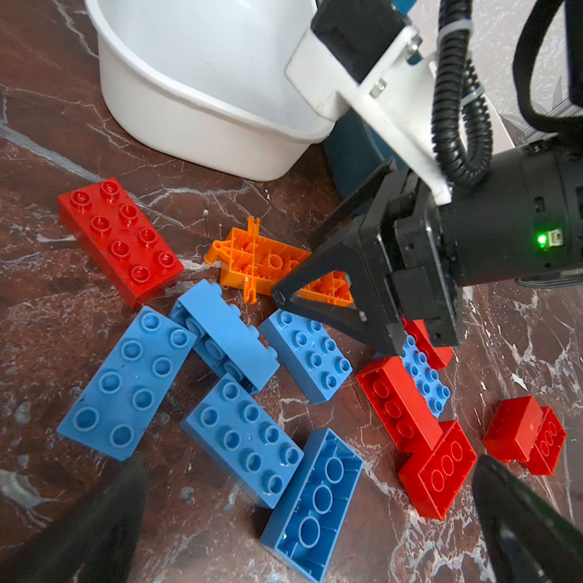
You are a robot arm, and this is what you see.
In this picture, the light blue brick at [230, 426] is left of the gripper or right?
left
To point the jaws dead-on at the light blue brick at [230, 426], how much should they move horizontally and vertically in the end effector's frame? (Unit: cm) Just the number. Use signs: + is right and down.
-4.0, 5.0
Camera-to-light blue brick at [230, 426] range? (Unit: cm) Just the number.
17.3
